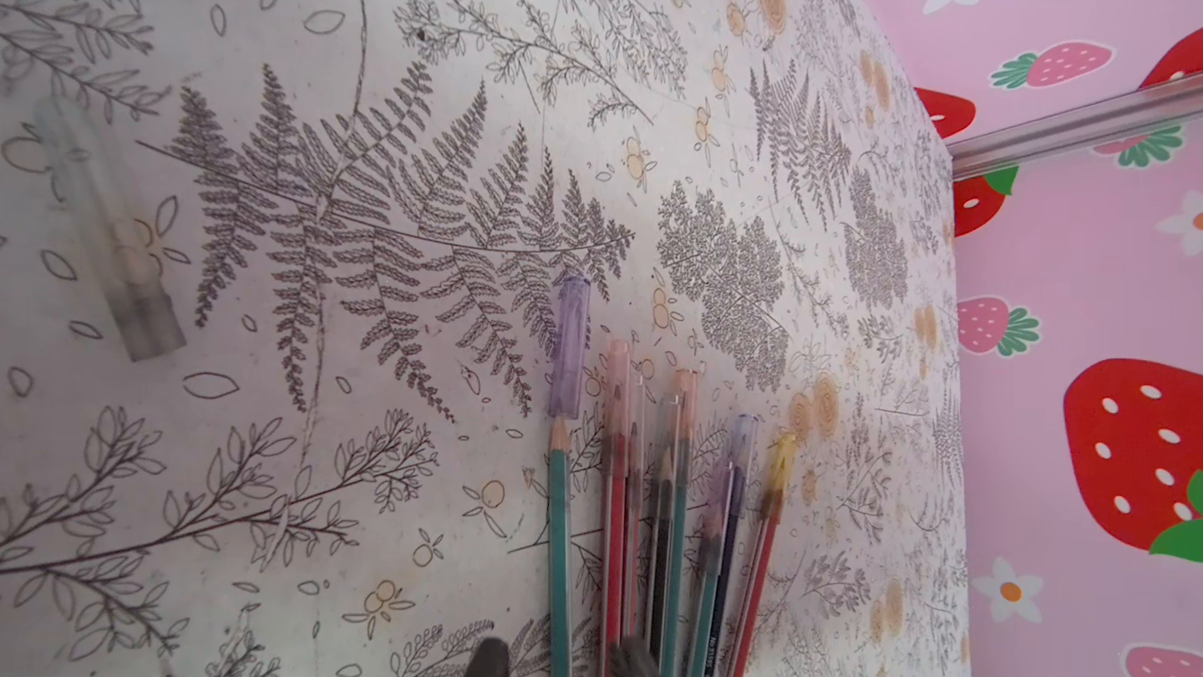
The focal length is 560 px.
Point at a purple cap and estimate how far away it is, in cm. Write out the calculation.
Pixel: (574, 287)
Edge pixels: (563, 416), (576, 275)
Apparent size = √((576 − 563)² + (416 − 275)²) = 142 px
Actual size ≈ 4.5 cm
Distance from the camera = focal length × actual size ÷ apparent size = 560 × 4.5 ÷ 142 = 17.7 cm
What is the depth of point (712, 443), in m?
0.257
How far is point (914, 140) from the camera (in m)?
0.545
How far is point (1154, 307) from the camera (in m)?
0.557
